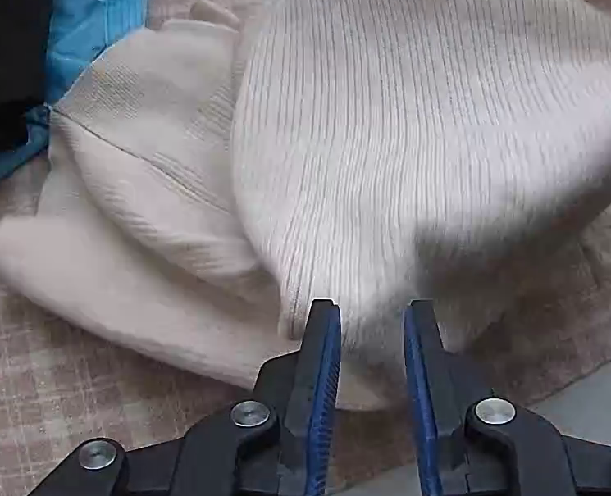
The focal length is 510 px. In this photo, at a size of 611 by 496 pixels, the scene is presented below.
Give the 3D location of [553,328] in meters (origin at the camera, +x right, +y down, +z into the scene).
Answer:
(0.155, 0.055, 0.294)

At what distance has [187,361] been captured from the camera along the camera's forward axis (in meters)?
0.216

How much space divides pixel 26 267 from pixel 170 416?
101 mm

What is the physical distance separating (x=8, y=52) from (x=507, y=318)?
34.8cm

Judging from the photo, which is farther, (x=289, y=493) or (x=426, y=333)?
(x=426, y=333)

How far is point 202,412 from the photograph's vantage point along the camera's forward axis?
0.246m

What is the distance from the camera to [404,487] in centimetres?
24.7

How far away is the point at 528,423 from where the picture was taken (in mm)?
73

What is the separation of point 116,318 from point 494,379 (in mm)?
209

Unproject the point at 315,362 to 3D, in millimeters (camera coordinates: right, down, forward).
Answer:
(2, 23, 98)

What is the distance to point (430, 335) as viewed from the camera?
0.105 meters

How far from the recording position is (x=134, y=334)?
217 mm

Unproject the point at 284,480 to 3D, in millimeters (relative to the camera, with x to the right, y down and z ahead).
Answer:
(-4, 36, 72)

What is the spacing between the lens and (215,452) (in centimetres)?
7.3

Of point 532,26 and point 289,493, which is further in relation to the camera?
point 532,26

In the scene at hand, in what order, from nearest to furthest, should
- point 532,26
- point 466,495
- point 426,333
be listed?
1. point 466,495
2. point 426,333
3. point 532,26

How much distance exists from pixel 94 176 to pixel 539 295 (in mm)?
271

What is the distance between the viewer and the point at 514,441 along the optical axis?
7.0cm

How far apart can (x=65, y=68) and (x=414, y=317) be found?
26.8 cm

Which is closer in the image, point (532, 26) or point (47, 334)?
point (532, 26)

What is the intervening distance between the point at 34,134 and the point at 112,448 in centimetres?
25.7

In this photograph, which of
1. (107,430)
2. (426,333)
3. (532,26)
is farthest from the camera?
(107,430)

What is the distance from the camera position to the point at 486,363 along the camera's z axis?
0.282 m
